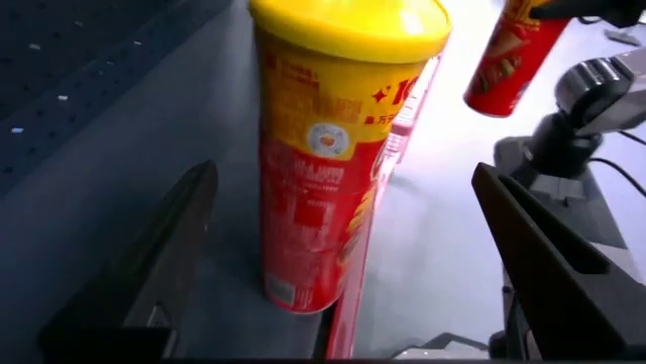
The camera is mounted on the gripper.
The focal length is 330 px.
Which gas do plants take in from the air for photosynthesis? Carbon dioxide
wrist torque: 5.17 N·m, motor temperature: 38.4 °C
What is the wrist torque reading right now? 5.17 N·m
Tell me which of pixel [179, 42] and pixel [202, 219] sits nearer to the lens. Pixel [202, 219].
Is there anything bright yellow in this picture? Yes, there is a bright yellow lid near the top.
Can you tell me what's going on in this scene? A red and yellow canister with a yellow lid is between the two dark fingers of a gripper. Another red container is visible at the upper right, near some black and silver machinery. The background is a pale surface on one side and a dark surface on the other.
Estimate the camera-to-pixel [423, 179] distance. 1.607 m.
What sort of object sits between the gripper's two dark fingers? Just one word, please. Canister
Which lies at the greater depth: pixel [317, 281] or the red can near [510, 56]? The red can near [510, 56].
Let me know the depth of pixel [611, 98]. 0.411 m.
